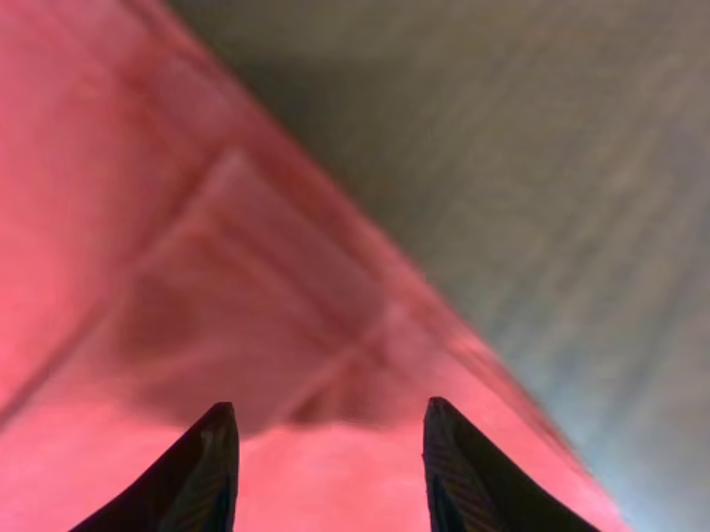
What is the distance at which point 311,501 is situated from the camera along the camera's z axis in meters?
0.122

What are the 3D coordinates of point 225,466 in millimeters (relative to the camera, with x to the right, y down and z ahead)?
(-23, 35, 84)

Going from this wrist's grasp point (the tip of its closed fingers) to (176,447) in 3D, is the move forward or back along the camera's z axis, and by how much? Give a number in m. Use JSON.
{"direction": "back", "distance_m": 0.023}

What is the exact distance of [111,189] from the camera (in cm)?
11.9

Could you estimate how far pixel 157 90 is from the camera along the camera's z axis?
119mm

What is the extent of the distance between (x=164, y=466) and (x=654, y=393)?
0.394 ft

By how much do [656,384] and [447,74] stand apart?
0.096 metres

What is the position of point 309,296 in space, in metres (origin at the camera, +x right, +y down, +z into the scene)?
(-0.012, 0.008, 0.121)

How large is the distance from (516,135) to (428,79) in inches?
1.05

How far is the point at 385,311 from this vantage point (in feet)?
0.399

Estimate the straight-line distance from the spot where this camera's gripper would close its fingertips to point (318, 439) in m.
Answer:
0.028

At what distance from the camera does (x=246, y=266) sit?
0.119m

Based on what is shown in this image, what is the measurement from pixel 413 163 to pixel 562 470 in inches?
3.47

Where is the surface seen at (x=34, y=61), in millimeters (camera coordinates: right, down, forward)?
(-82, -53, 117)

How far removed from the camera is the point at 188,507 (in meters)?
0.063

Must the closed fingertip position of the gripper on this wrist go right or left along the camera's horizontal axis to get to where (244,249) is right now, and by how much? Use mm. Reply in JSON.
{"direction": "left", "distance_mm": 22}

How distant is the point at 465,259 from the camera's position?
0.124m

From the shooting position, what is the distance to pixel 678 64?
125mm

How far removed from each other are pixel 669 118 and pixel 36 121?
161mm

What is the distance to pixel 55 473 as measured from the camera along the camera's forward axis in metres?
0.120

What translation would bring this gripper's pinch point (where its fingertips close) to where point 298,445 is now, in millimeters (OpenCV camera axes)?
(-9, 11, 26)

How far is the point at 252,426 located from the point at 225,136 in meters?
0.074
